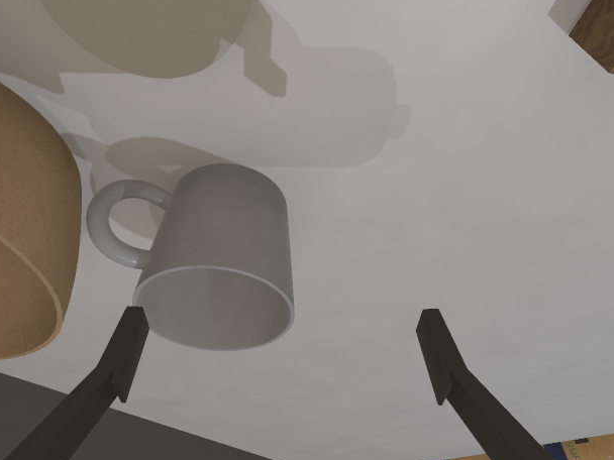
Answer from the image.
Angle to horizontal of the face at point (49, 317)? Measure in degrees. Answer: 83
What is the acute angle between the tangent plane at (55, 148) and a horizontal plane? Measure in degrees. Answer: 73
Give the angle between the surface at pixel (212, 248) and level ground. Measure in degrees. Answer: 87
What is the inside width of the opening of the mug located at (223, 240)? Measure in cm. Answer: 8
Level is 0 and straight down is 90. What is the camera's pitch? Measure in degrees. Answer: 43
